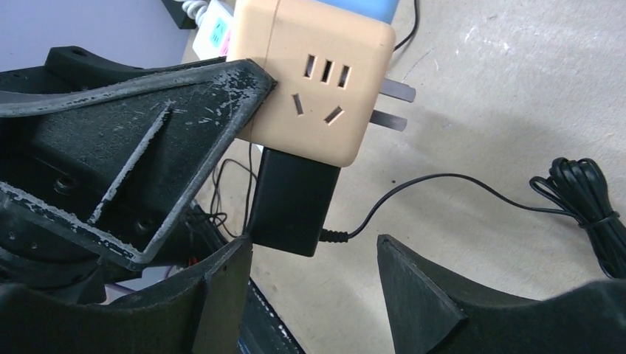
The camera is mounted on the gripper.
Prompt: is the socket farther than 10 cm from the gripper fingertips, measured straight-line? Return JSON.
Response: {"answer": false}

Prompt: Within the camera frame, is the socket situated up or down from the black plug? Return JSON.
Response: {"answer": "up"}

